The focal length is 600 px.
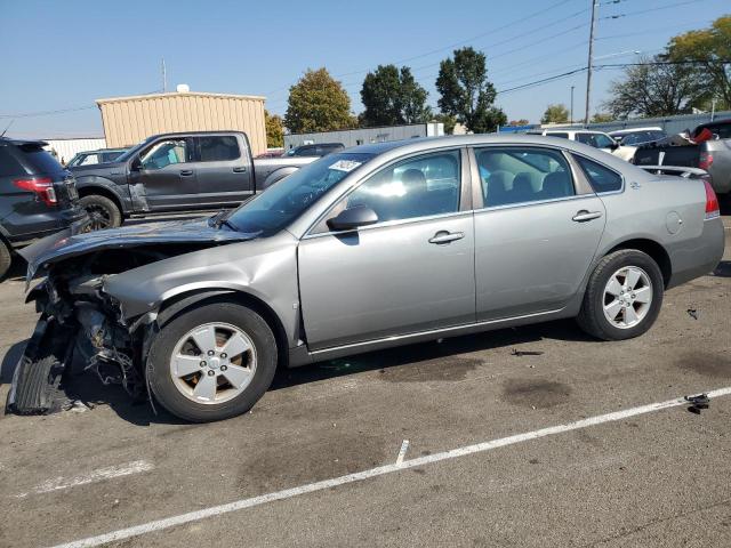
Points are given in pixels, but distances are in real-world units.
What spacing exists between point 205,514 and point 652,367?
3.20 m

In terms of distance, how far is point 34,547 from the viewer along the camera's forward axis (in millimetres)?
2604

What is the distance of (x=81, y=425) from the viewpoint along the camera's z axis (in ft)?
12.3

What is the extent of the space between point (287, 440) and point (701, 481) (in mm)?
2147

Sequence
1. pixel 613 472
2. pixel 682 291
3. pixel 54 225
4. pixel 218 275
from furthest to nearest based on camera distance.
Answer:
pixel 54 225 > pixel 682 291 > pixel 218 275 > pixel 613 472

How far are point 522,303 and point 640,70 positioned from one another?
73.8 meters

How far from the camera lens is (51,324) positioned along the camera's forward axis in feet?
13.7

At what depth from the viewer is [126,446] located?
3.45 m

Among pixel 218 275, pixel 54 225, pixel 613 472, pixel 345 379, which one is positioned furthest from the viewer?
pixel 54 225

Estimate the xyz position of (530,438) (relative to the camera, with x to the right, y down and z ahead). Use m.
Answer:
(0.92, 0.92, 3.32)

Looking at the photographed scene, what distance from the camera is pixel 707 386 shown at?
3.89m

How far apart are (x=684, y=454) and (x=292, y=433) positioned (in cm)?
213

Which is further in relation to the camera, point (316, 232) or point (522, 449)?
point (316, 232)

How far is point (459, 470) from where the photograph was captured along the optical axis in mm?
3037

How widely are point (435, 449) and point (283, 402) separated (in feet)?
3.81

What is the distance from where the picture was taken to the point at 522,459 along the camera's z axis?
3.12m

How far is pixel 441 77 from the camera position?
65.3 m

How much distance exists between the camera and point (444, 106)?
216 ft

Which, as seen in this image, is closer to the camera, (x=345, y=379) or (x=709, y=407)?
(x=709, y=407)

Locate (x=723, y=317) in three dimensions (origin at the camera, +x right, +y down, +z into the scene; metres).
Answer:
(3.16, 0.39, 5.25)

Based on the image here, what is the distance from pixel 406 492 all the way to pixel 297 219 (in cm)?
181

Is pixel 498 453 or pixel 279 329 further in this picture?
pixel 279 329

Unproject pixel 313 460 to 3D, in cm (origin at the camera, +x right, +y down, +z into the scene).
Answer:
(-28, 101, 322)
